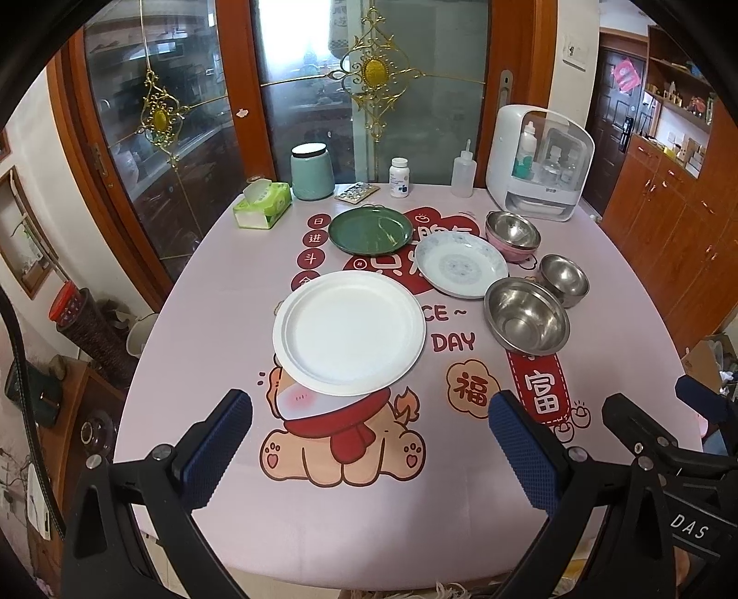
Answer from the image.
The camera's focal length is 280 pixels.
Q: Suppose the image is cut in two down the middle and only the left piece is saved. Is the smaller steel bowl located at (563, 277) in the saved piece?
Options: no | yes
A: no
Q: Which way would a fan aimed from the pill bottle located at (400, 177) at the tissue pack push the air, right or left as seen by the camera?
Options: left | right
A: left
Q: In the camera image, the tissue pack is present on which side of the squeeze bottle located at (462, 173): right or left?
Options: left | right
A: left
